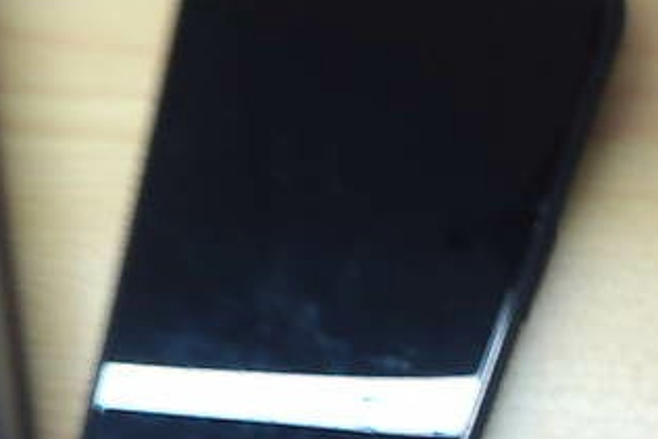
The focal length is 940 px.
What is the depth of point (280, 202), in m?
0.18
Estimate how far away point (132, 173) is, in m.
0.21
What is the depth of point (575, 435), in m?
0.18
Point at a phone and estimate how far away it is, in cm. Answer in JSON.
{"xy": [352, 265], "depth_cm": 17.8}
